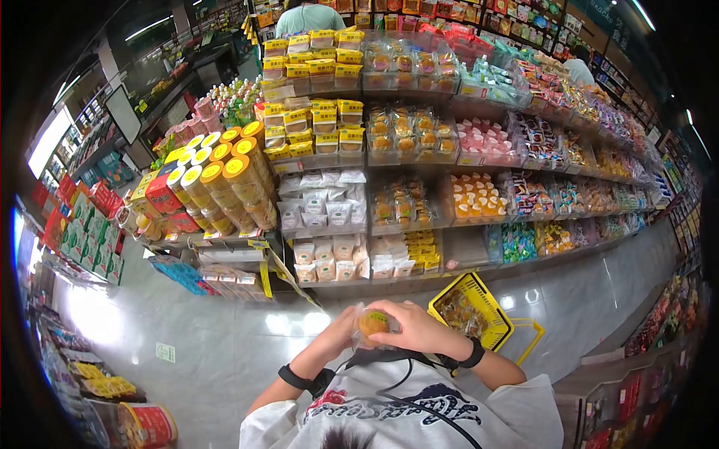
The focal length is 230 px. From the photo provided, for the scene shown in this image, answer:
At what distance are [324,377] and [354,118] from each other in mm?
660

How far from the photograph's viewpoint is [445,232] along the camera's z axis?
1079 mm

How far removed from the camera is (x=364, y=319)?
0.37 meters

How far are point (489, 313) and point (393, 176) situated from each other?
0.83 meters

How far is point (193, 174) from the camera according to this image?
50.3 cm

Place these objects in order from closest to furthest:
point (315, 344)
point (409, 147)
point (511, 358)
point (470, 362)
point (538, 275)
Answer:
point (470, 362) → point (315, 344) → point (409, 147) → point (511, 358) → point (538, 275)

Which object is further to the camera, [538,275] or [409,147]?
[538,275]

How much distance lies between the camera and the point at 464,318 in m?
1.07

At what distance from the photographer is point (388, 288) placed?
126.5cm

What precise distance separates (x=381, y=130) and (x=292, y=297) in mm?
1162

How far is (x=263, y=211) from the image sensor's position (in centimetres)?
65.7

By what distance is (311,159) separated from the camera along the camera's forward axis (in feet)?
2.16

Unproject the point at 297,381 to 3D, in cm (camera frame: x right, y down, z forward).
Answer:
(-12.6, 27.2, 33.6)

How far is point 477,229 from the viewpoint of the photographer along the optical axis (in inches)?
40.64

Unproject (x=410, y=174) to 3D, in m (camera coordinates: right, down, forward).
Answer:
(0.167, -0.215, 0.864)

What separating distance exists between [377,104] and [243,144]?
468 millimetres

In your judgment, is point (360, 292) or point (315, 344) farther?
point (360, 292)

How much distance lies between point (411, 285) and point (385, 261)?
51.2cm

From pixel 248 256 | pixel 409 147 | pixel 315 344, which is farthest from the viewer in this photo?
pixel 248 256

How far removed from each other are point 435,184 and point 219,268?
1033 mm

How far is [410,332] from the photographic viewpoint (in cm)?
32.4

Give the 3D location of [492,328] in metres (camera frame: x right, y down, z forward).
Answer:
(0.661, 0.521, 1.004)
